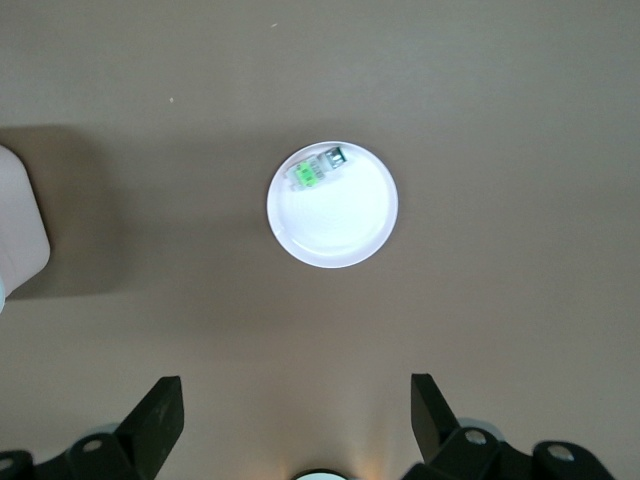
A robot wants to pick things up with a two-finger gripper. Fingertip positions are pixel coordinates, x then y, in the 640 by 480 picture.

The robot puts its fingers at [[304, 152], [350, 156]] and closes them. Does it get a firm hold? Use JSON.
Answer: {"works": false, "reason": "too_narrow"}

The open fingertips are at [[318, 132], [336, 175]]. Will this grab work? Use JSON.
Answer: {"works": true}

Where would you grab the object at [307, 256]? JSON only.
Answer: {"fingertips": [[376, 199], [402, 196]]}

